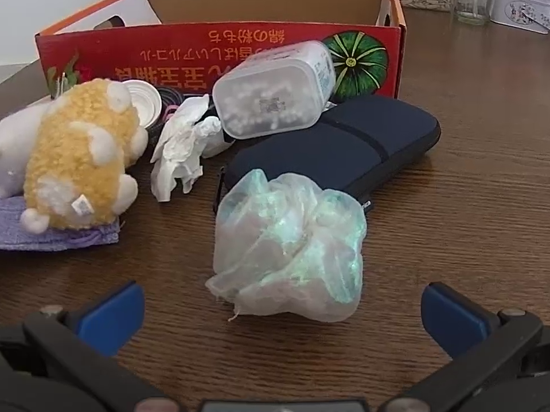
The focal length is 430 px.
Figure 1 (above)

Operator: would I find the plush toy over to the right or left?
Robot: Left
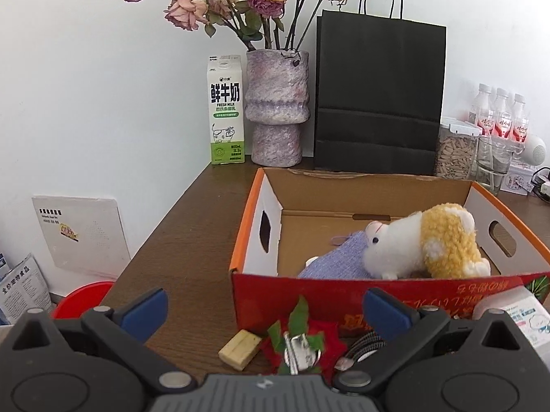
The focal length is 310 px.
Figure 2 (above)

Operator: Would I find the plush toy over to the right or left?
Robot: Right
